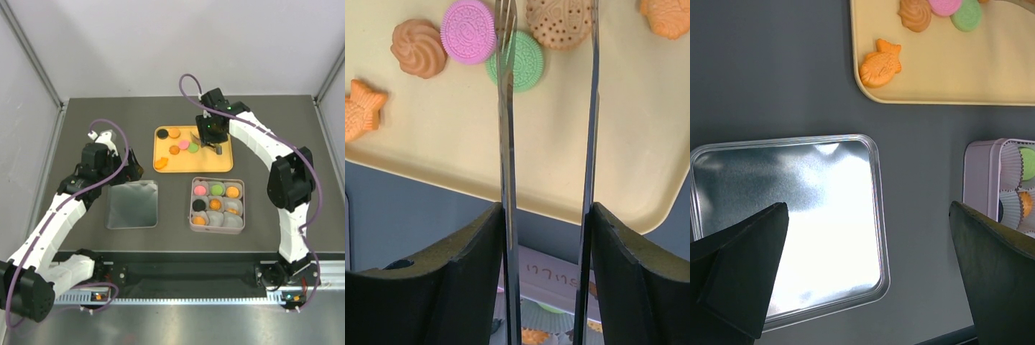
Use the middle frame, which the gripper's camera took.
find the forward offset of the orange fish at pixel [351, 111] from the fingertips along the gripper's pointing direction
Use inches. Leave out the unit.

4.1

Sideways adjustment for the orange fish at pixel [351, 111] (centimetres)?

left by 15.7

